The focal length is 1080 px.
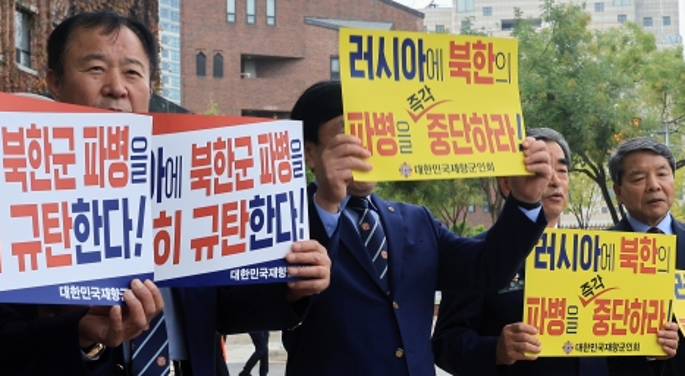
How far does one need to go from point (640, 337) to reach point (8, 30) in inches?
868

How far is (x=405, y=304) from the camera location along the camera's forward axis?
13.0 feet

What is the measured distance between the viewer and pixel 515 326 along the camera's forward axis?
13.4ft

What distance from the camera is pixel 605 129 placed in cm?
2939

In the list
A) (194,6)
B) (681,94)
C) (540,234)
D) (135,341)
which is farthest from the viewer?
(194,6)

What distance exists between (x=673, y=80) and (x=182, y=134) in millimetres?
32695

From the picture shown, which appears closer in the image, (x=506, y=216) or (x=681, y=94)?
(x=506, y=216)

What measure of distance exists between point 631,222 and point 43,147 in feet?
9.90

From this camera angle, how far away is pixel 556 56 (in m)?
30.8

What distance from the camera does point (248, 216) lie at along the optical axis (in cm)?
335

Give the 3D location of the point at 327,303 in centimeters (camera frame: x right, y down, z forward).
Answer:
(-5, 41, 388)

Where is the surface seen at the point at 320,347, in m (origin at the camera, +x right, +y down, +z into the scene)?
(-0.08, 0.57, 3.85)

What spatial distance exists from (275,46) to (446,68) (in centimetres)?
5924

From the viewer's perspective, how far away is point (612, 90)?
30.3 metres

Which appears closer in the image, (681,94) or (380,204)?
(380,204)

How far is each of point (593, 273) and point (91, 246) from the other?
7.39ft

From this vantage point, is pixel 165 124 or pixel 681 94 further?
pixel 681 94

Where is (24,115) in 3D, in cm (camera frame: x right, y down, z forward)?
(-82, -19, 283)

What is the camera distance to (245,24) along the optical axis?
62205 mm

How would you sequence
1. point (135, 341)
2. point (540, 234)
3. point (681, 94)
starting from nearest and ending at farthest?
point (135, 341) < point (540, 234) < point (681, 94)

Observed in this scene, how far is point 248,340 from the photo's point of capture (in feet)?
96.3

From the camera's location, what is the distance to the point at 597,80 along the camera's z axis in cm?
3006

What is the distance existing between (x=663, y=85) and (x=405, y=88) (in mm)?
32150
